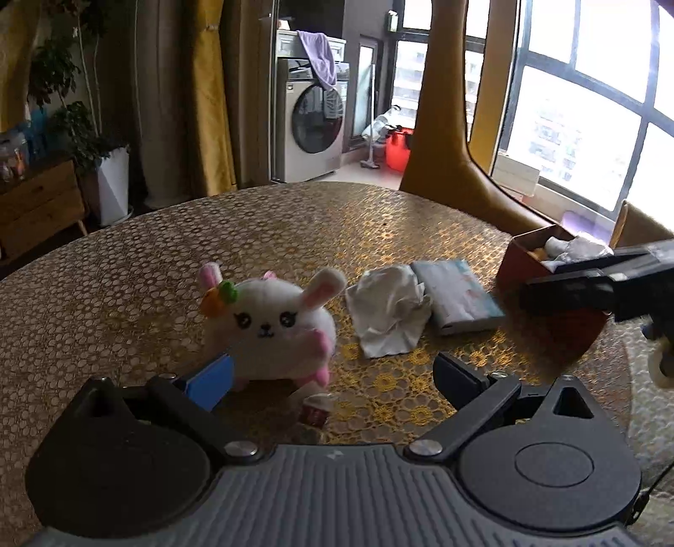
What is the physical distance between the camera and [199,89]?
119.6 cm

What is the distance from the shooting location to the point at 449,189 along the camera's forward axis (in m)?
0.821

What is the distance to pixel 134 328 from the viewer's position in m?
0.302

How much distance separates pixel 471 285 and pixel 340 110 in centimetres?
198.1

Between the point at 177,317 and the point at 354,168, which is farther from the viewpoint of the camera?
the point at 354,168

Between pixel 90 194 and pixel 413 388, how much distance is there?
171.6 centimetres

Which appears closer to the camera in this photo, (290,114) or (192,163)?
(192,163)

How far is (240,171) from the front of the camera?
1.597 meters

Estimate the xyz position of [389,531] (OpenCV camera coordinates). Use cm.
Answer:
(0.8, 3.7, 3.5)

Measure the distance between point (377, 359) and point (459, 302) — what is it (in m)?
0.117

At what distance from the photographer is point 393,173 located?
2.394 m

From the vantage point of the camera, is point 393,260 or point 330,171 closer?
point 393,260

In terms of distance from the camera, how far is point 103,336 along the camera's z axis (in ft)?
0.939

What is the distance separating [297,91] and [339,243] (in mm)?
1522

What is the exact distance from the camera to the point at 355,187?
643 millimetres

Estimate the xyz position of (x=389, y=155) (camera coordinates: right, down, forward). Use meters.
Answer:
(0.452, -1.011, 2.387)

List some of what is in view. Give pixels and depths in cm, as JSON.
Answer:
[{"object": "plush bunny", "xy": [270, 320], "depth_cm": 22.6}]

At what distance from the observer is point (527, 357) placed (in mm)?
306
